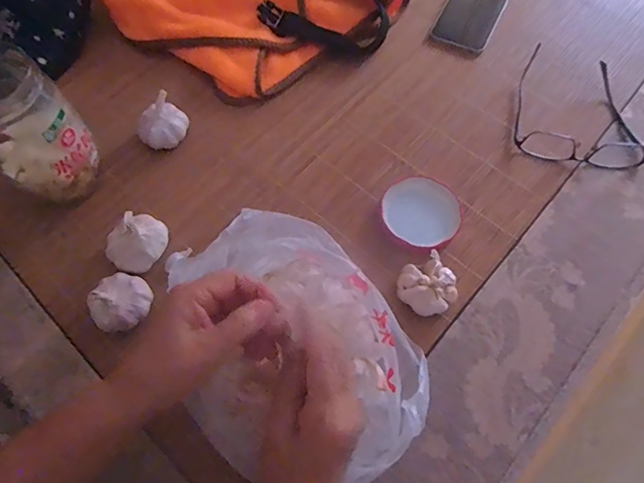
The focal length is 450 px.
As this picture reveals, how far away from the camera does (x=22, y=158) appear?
44.1cm

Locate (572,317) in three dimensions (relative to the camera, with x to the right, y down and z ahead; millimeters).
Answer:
(238, 73, 454)

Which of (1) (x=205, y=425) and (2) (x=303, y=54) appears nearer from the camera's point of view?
(1) (x=205, y=425)

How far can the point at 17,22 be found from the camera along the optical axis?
0.57 meters

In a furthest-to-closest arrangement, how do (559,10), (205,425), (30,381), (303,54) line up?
(559,10) → (303,54) → (30,381) → (205,425)

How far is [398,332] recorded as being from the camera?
1.264ft

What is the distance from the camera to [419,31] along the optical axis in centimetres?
61.6

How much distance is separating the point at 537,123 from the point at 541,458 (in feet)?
2.13

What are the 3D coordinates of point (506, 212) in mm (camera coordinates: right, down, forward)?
(196, -31, 502)

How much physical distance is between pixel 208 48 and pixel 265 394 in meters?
0.42

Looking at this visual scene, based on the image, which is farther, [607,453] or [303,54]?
[607,453]

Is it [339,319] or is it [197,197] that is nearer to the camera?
[339,319]

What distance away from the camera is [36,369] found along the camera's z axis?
41.8 cm

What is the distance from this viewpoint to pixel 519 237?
0.49 meters

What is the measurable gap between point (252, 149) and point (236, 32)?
159 millimetres

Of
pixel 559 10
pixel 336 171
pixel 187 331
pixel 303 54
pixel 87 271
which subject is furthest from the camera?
pixel 559 10

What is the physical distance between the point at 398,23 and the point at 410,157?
8.47 inches

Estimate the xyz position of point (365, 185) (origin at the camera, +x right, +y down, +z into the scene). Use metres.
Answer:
(0.048, -0.062, 0.510)

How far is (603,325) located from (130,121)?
55.3 centimetres

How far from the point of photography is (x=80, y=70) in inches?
22.92

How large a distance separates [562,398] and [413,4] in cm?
51.9

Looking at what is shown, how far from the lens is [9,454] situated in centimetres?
29.1

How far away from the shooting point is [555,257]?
481mm
